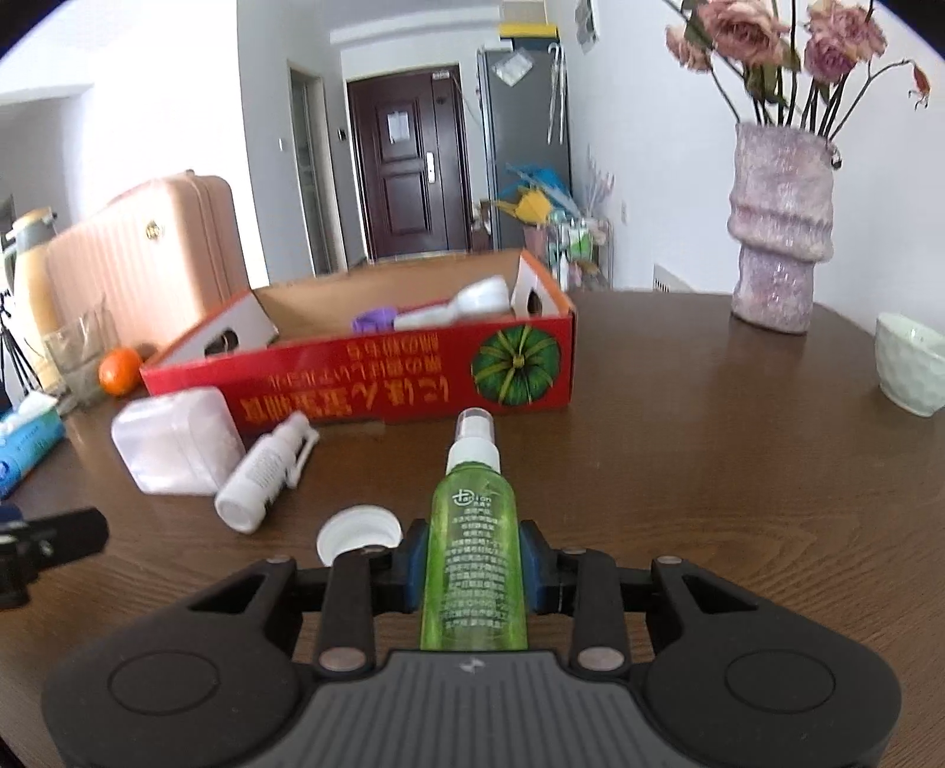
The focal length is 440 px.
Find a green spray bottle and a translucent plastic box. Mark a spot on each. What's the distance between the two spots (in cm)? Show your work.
Green spray bottle: pixel (473, 595), depth ~ 10.6 cm
Translucent plastic box: pixel (178, 443), depth ~ 22.3 cm
Offset in the image plane ~ 18.1 cm
Depth offset = 22.3 - 10.6 = 11.7 cm
Distance = sqrt(offset in the image plane**2 + depth offset**2) = sqrt(18.1**2 + 11.7**2) = 21.6 cm
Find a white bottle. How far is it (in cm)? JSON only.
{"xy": [273, 462], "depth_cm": 23.8}
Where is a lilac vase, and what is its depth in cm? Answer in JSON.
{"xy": [782, 195], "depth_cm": 32.6}
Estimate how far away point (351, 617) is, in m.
0.068
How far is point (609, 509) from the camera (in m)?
0.219
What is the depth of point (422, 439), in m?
0.286
